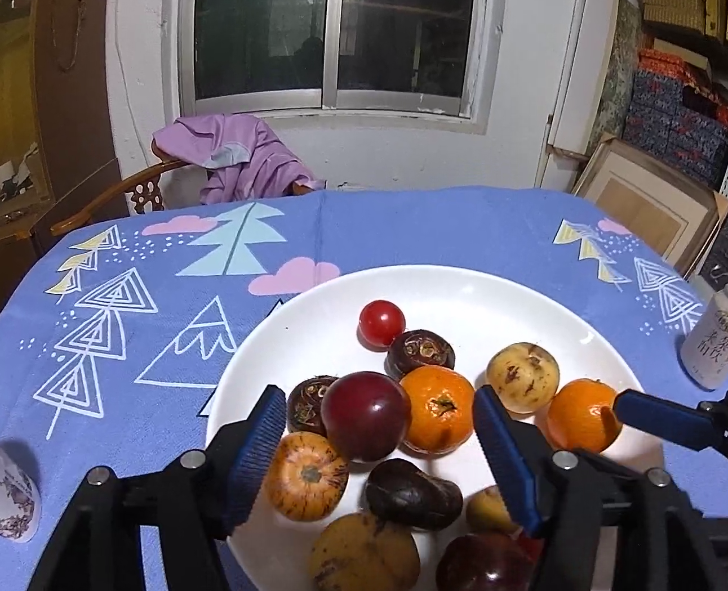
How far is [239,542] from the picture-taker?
0.344 feet

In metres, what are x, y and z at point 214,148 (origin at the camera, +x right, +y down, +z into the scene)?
(-0.403, -0.395, 0.809)

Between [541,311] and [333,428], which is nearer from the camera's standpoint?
[333,428]

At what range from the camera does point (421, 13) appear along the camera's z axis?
958 millimetres

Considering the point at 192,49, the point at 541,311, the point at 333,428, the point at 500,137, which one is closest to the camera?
the point at 333,428

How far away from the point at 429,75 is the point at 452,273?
3.983 ft

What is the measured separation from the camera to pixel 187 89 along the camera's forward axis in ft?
3.279

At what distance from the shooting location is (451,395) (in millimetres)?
154

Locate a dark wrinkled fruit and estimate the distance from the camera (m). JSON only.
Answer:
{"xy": [412, 494], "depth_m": 0.117}

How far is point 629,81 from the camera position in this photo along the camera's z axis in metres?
0.946

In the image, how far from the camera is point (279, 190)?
30.06 inches

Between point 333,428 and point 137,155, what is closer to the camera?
point 333,428

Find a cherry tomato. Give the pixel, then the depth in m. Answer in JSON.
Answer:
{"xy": [382, 323], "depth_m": 0.217}

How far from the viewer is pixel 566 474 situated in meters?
0.064

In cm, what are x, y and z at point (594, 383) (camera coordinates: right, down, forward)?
(12.5, 4.7, 15.4)

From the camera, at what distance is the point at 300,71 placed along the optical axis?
1062 millimetres

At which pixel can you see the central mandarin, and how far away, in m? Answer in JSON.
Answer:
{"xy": [436, 408], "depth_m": 0.151}

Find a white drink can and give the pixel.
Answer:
(720,337)

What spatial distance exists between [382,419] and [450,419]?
0.038m

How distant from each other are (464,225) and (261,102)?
42.47 inches

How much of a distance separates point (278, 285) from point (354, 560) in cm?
22.5

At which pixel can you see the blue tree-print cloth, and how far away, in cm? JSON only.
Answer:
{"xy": [147, 294], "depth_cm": 26.9}

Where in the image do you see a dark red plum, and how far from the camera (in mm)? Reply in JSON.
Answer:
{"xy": [365, 416], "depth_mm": 132}
